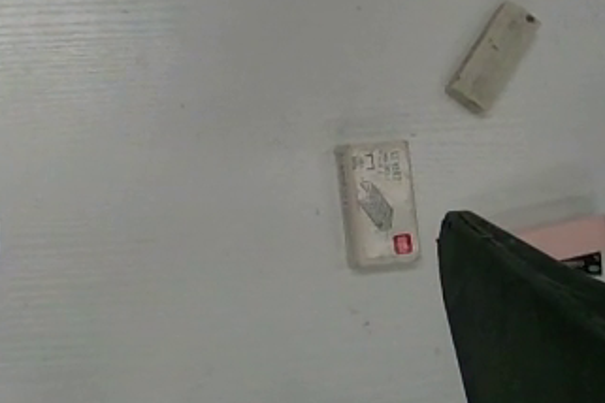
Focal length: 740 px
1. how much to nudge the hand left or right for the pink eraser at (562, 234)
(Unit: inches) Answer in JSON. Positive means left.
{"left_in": -5.8}
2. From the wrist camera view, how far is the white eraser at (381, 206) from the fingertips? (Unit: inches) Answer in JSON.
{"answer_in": 7.3}
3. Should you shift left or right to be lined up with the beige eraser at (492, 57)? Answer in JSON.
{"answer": "right"}
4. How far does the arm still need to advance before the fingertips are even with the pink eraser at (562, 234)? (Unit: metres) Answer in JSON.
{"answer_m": 0.093}
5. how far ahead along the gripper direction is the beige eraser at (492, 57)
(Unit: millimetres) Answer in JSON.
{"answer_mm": 166}
